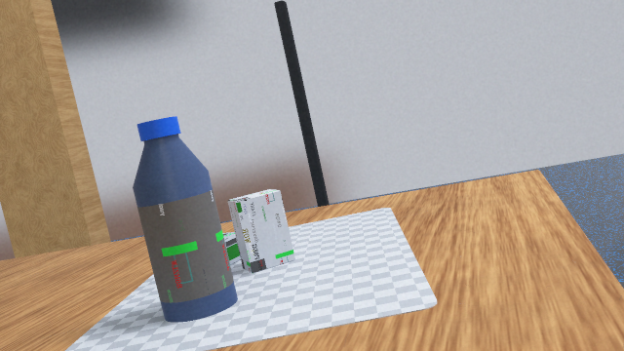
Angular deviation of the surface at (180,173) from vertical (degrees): 27
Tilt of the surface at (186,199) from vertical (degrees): 1
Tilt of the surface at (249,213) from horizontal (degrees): 90
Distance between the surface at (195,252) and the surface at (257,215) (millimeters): 114
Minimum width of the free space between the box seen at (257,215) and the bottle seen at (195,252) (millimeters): 54
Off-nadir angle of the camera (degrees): 85
